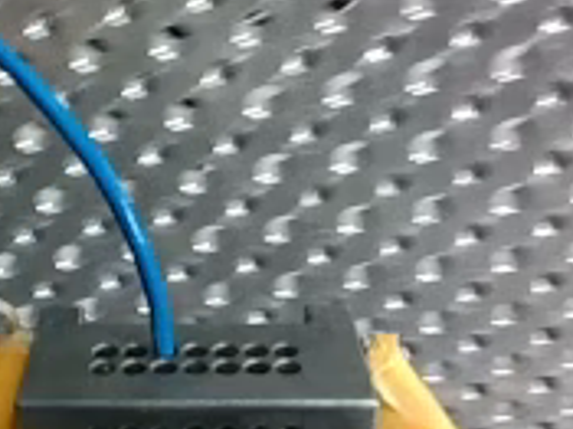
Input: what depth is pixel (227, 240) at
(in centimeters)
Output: roughly 27.4 cm
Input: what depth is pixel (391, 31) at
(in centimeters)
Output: roughly 23.9 cm
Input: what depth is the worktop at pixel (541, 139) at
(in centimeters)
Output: roughly 25.9 cm
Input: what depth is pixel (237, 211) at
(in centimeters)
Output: roughly 26.8 cm
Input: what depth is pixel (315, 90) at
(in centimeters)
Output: roughly 24.8 cm
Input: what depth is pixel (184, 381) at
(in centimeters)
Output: roughly 11.3 cm
